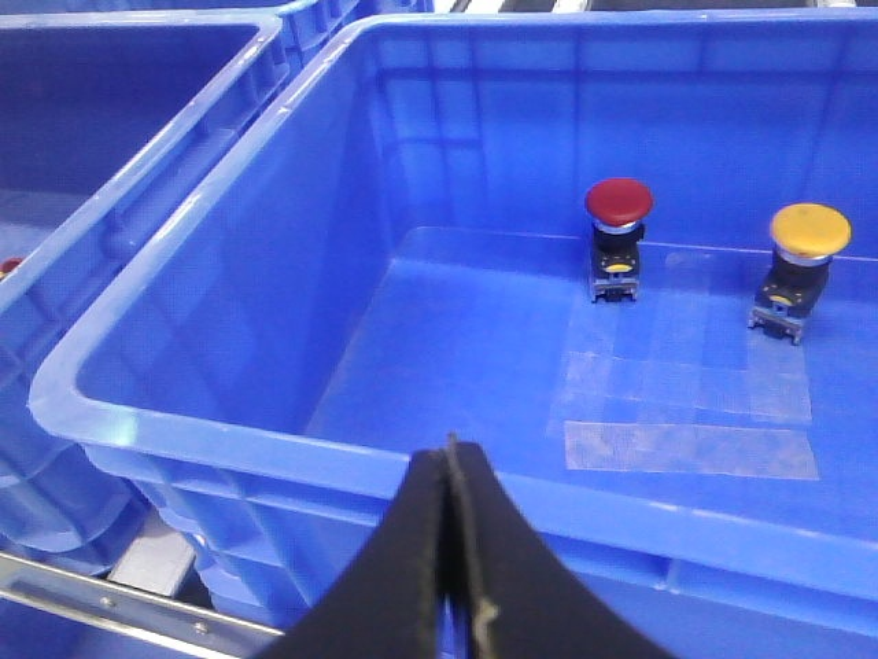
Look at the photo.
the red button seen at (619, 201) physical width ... 38 millimetres.
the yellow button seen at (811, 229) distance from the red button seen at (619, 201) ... 101 millimetres.
